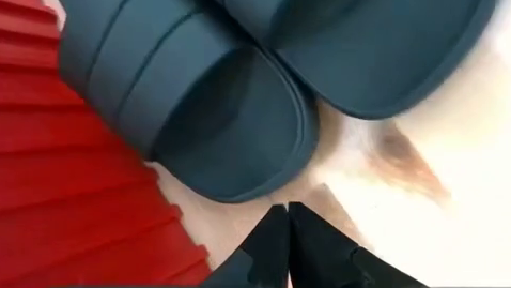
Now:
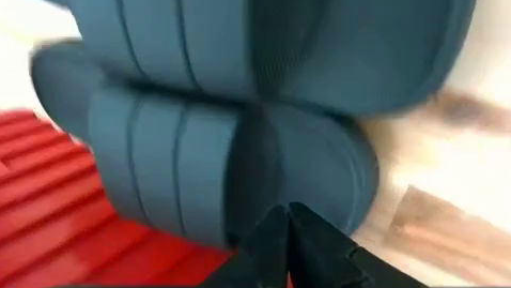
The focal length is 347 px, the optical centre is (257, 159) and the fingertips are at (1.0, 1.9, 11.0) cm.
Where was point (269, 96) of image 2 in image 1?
[268, 46]
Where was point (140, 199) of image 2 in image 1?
[93, 65]
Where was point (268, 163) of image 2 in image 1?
[228, 102]
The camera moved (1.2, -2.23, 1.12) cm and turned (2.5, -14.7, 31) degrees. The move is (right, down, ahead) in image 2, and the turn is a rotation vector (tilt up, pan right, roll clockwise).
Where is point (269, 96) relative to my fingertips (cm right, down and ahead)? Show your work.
In image 1: (268, 46)
Lens distortion: small
With the camera's turn undone = (268, 46) rotated by (-2.5, 14.7, -31) degrees = (297, 47)
Disparity in y = 47 - 96 = -49 px
Pixels from centre = 47 - 159 = -112 px
Depth = (focal length * move down - pixels from centre * move ahead) / disparity = (347 * (-2.23) - (-112) * 1.12) / (-49) = (-773.81 - (-125.44)) / (-49) = -648.37 / (-49) = 13.2 cm
Right of the camera = (x - centre x) * depth / focal length = (269 - 257) * 13.2 / 347 = 0.5 cm
Down from the camera = (y - centre y) * depth / focal length = (96 - 159) * 13.2 / 347 = -2.4 cm
From the fingertips = (right, down, depth) - fingertips = (0.5, -2.4, 13.2) - (1.0, 1.9, 11.0) = (-0.5, -4.3, 2.2) cm
Between the fingers? no
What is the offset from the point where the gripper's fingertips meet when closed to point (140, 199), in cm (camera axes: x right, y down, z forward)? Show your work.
In image 1: (93, 65)
Lens distortion: small
With the camera's turn undone = (93, 65) rotated by (-2.5, 14.7, -31) degrees = (171, 154)
Disparity in y = 154 - 199 = -45 px
Pixels from centre = 154 - 159 = -5 px
Depth = (focal length * move down - pixels from centre * move ahead) / disparity = (347 * (-2.23) - (-5) * 1.12) / (-45) = (-773.81 - (-5.6)) / (-45) = -768.21 / (-45) = 17.1 cm
Right of the camera = (x - centre x) * depth / focal length = (140 - 257) * 17.1 / 347 = -5.8 cm
Down from the camera = (y - centre y) * depth / focal length = (199 - 159) * 17.1 / 347 = 2.0 cm
From the fingertips = (right, down, depth) - fingertips = (-5.8, 2.0, 17.1) - (1.0, 1.9, 11.0) = (-6.8, 0.1, 6.1) cm
Between the fingers? no
